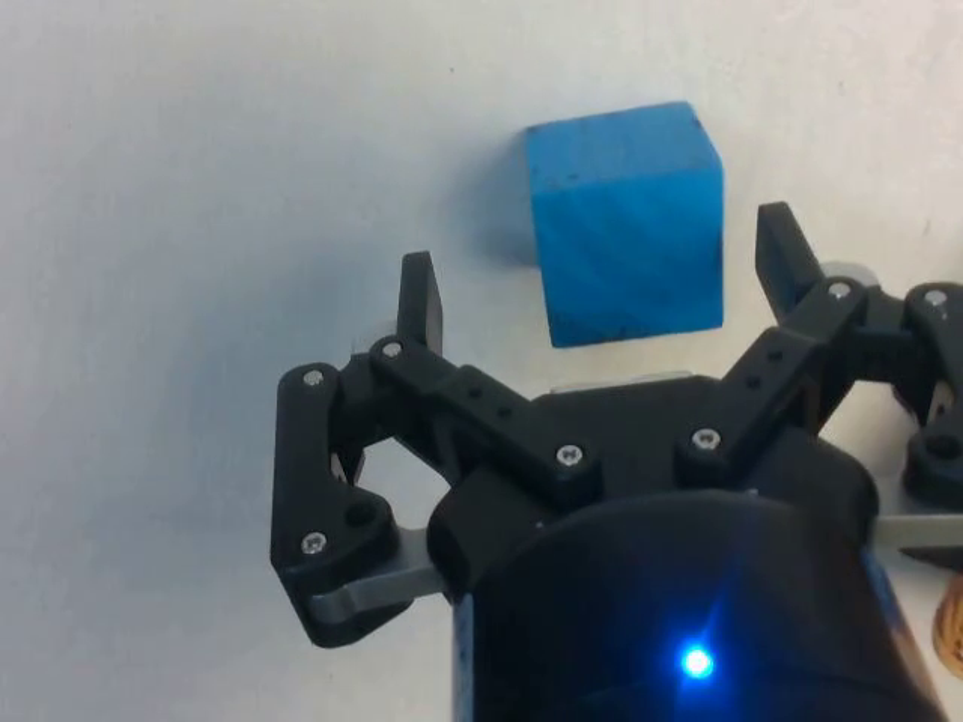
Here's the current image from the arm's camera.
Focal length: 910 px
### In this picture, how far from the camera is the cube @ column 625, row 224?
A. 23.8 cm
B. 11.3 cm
A

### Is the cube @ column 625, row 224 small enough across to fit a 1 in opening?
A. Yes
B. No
B

